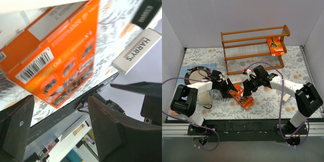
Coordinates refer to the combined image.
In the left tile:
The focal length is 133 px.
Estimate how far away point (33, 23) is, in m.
0.109
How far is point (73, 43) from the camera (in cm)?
12.7
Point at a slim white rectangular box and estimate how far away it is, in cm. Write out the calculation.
Location: (137, 50)
Opposite edges: (117, 70), (155, 30)
Apparent span = sqrt((155 - 117)^2 + (70 - 30)^2) = 55 px
Real span ≈ 17.4 cm
Depth = focal length * real span / apparent span = 133 * 17.4 / 55 = 42.1 cm
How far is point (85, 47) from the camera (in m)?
0.150
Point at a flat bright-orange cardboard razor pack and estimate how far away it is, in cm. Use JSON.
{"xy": [57, 61], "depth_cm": 12.9}
